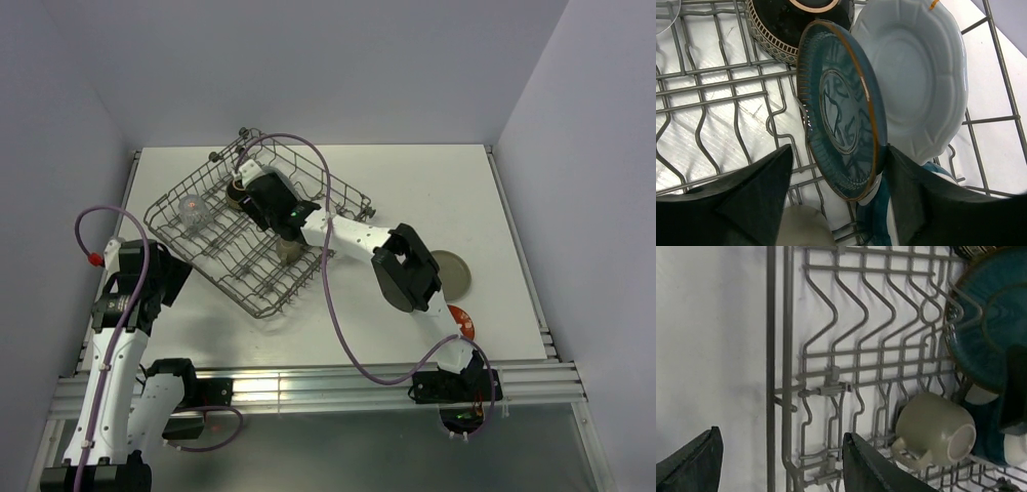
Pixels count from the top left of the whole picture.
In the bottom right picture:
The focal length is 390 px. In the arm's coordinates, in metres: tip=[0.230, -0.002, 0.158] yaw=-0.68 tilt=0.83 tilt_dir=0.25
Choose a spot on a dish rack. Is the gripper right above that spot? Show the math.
Dish rack: at (770, 349)
Going straight down, the gripper lands at: (671, 371)
Gap right in the image ~ 0.078 m
Gap up in the image ~ 0.010 m
Image right, in the arm's axes = (cos(yaw), sin(yaw)) = (cos(-0.68), sin(-0.68)) = (0.778, -0.629)
Image up, in the arm's axes = (-sin(yaw), cos(yaw)) = (0.629, 0.778)
Move = gap right * image right + gap up * image up = 0.078 * (0.778, -0.629) + 0.010 * (0.629, 0.778) = (0.067, -0.041) m
New position = tip + move = (0.230, -0.002) + (0.067, -0.041) = (0.297, -0.043) m
Length of the move = sqrt(0.067**2 + (-0.041)**2) = 0.079 m
Lined up (within 0.02 m)? 0.079 >= 0.02, so no
